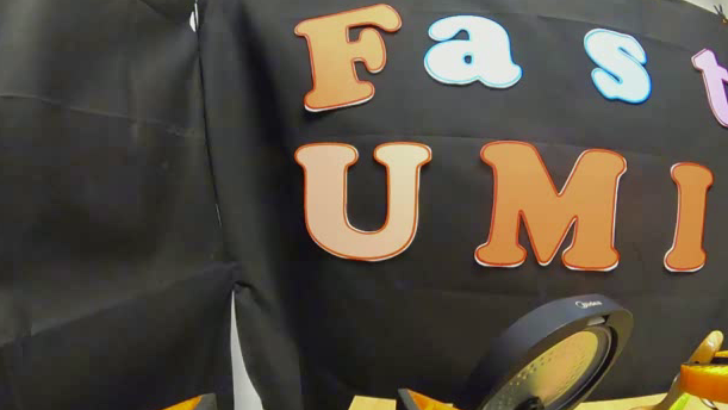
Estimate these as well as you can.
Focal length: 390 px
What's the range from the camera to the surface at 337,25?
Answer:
approx. 92.2 cm
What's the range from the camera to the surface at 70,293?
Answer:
approx. 45.6 cm
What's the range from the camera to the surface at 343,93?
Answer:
approx. 92.1 cm
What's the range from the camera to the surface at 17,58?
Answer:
approx. 36.7 cm
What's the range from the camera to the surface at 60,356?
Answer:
approx. 39.9 cm
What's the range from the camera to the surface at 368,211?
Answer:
approx. 92.1 cm
